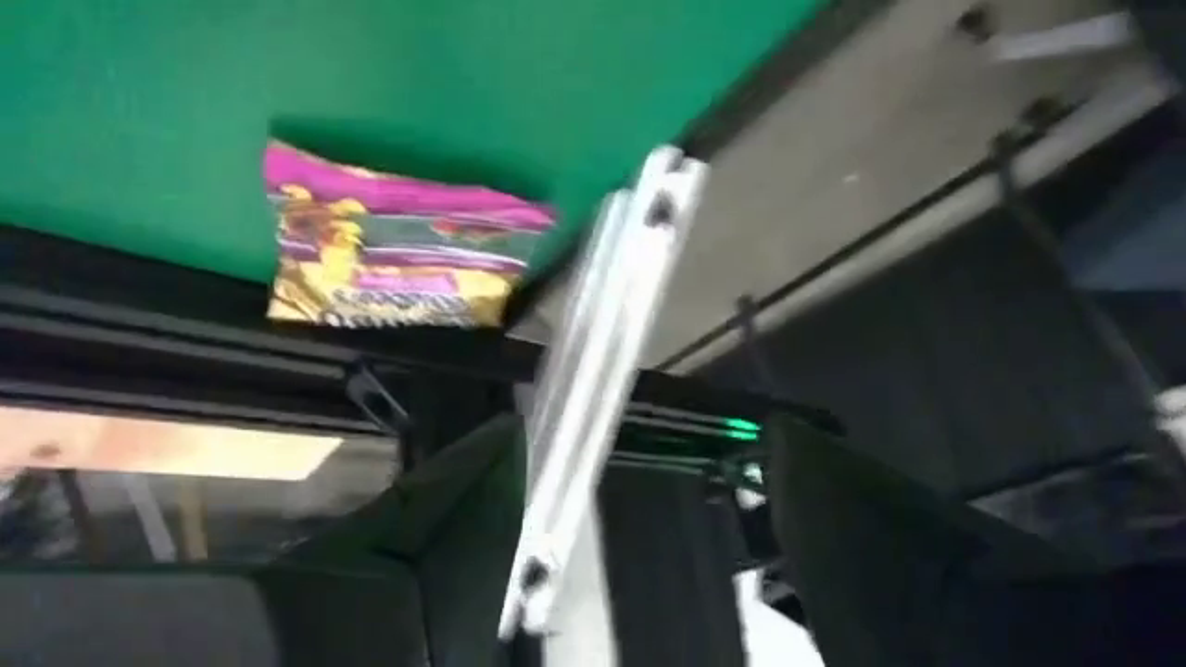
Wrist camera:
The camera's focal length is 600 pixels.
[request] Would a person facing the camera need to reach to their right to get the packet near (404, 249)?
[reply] yes
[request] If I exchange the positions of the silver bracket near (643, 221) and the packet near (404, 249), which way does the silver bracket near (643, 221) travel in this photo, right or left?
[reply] left
